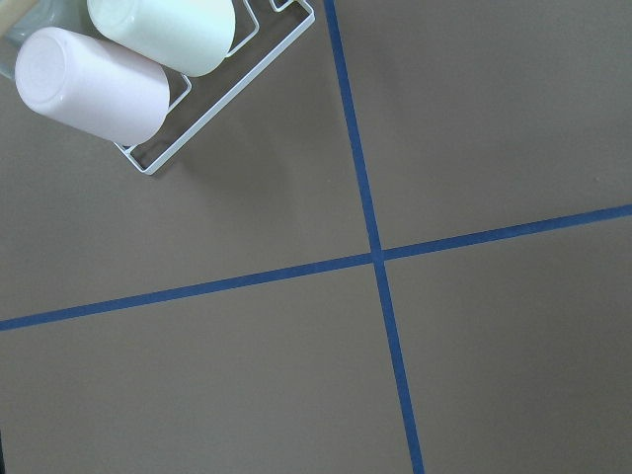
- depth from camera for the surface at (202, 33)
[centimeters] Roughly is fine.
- 33 cm
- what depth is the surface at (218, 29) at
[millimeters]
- 340 mm
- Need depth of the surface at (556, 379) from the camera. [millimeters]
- 403 mm
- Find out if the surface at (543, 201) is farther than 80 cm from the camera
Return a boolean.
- False
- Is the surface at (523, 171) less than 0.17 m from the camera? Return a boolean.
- False
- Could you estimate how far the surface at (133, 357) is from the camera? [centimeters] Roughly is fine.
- 44 cm
